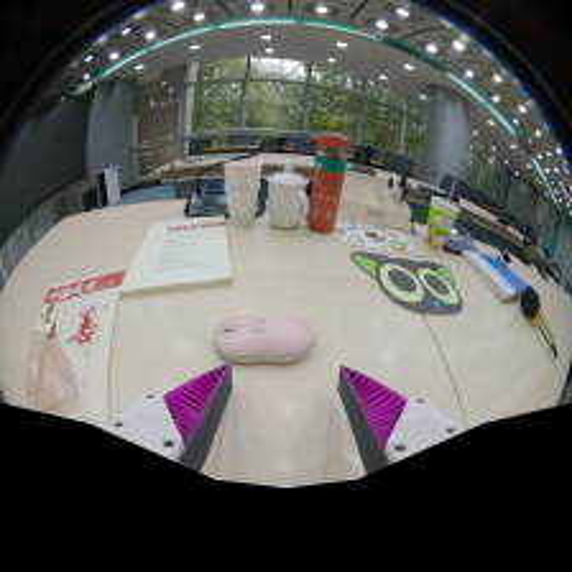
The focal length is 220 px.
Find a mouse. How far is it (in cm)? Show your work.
Location: (264, 335)
Edges: (213, 337), (315, 337)
Apparent size = 315 - 213 = 102 px
Real size ≈ 10.4 cm
Distance = focal length * real size / apparent size = 220 * 10.4 / 102 = 22.4 cm
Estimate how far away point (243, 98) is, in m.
3.47
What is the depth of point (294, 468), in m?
0.13
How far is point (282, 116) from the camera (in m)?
3.85
